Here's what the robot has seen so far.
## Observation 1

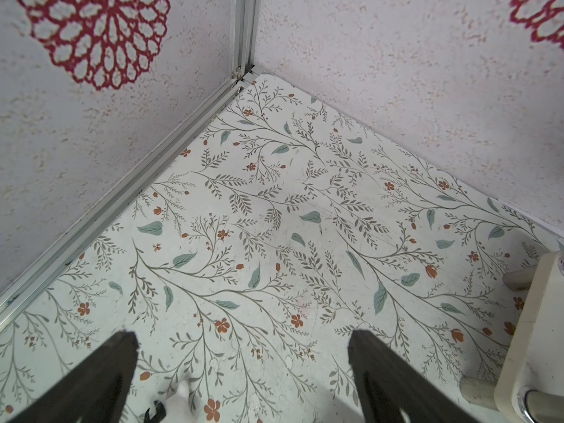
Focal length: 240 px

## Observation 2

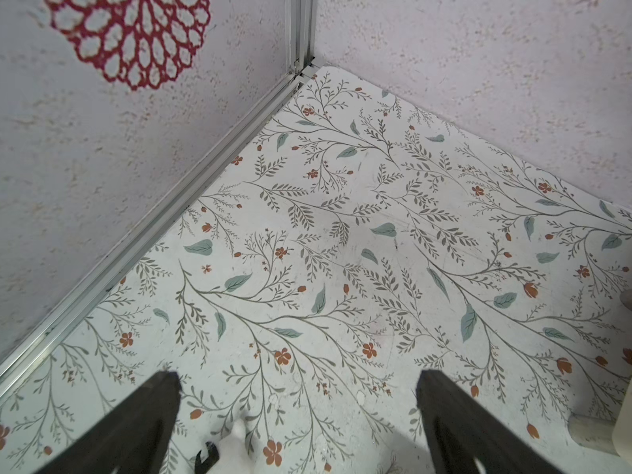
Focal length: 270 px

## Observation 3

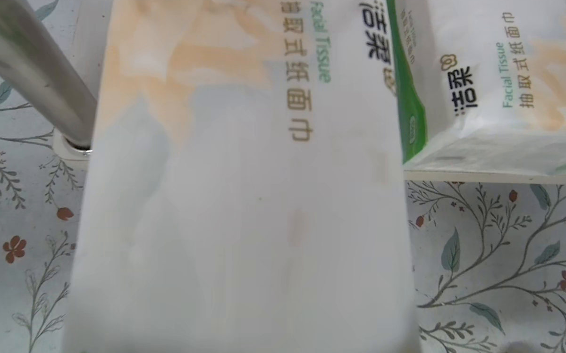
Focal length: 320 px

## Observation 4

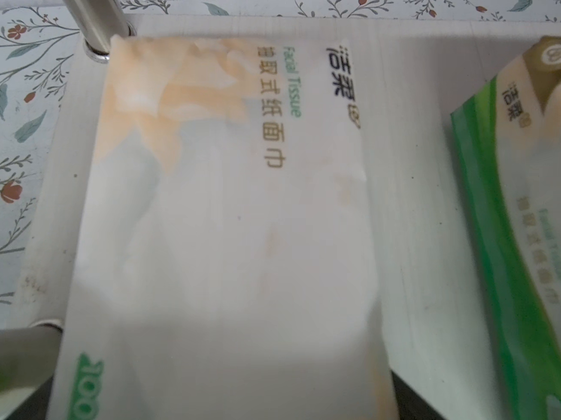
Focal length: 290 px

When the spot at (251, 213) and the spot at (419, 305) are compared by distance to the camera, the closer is the spot at (251, 213).
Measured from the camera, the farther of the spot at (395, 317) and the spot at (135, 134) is the spot at (395, 317).
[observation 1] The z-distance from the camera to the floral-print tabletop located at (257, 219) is 331 mm.
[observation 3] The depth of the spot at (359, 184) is 75 mm.
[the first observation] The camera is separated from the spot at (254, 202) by 340 mm.
